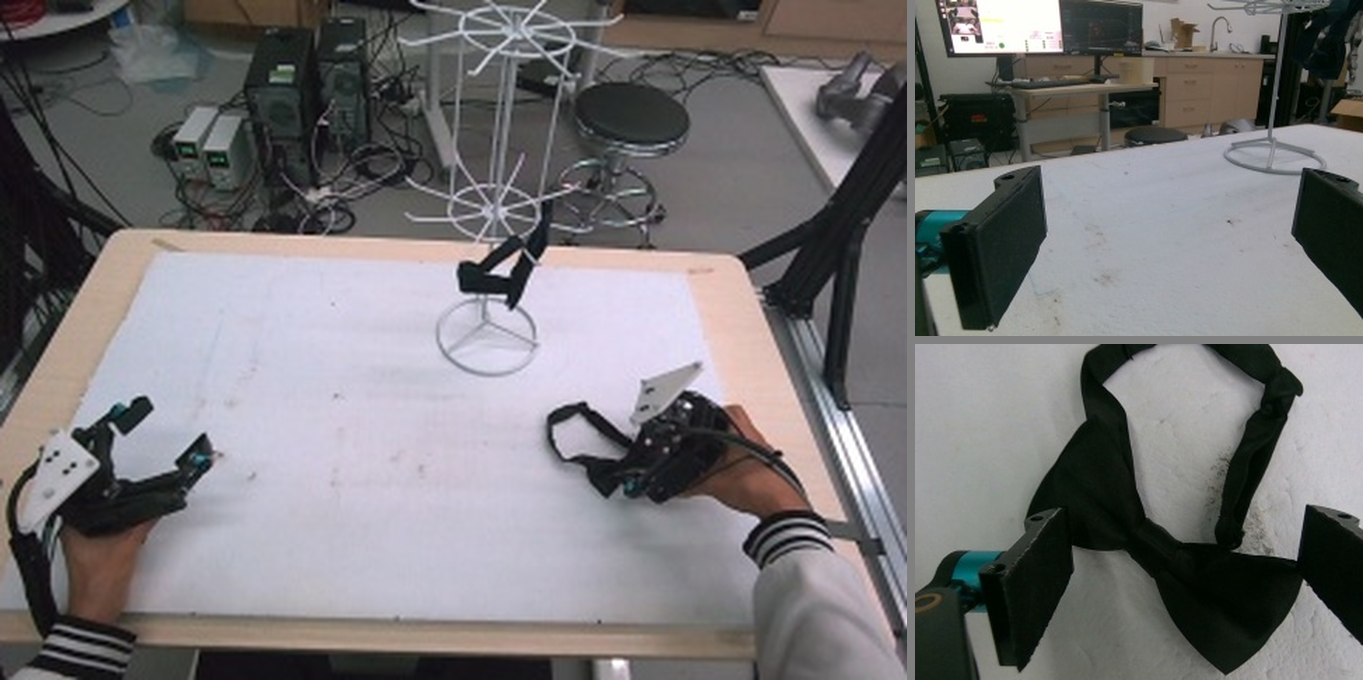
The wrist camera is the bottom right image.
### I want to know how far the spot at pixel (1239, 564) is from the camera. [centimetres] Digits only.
9.8

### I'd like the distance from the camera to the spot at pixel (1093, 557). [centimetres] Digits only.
11.7

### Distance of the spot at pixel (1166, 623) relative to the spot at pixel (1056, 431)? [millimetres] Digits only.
87

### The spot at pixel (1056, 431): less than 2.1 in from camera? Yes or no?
no

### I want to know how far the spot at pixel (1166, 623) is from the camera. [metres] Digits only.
0.115

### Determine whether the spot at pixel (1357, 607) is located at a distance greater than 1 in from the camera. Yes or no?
yes

